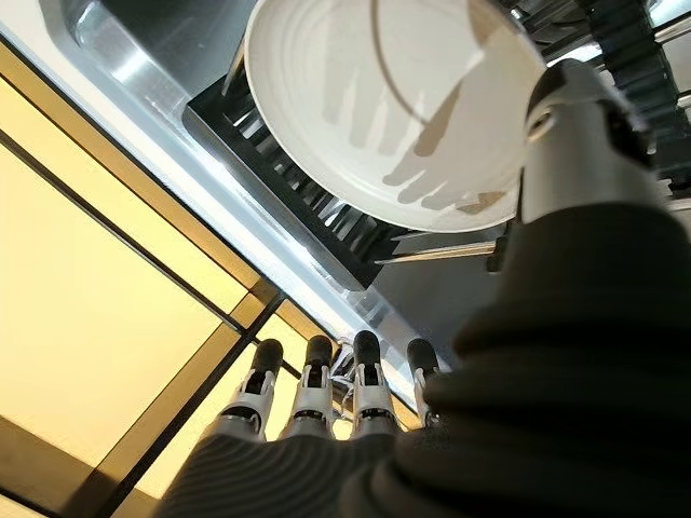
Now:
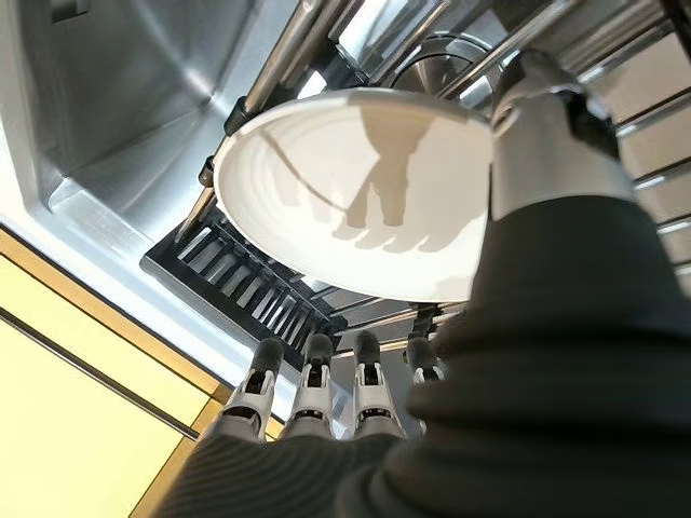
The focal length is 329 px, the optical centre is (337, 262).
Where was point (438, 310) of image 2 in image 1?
hidden
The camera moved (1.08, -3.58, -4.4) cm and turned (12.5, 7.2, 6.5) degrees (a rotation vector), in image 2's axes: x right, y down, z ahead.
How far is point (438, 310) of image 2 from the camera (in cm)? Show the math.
In image 1: hidden, so can't triangulate
Depth ≈ 25.0 cm
